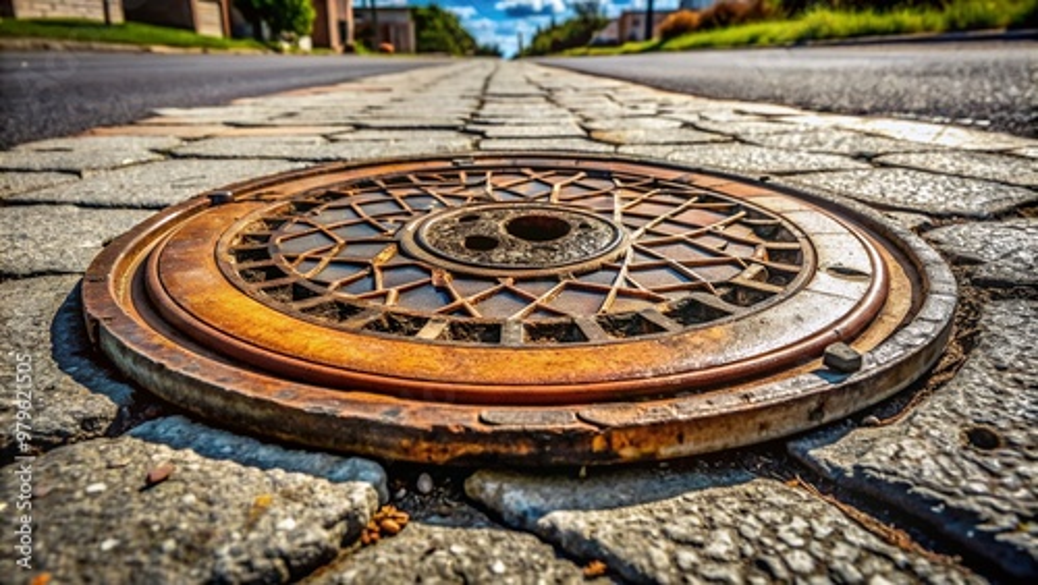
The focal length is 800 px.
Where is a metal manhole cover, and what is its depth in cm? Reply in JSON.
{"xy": [520, 310], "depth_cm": 77.5}
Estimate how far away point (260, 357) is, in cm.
65.5
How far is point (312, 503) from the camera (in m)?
0.55
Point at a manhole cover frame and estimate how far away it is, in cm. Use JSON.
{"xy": [501, 426], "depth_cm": 57.8}
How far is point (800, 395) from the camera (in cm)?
60.8
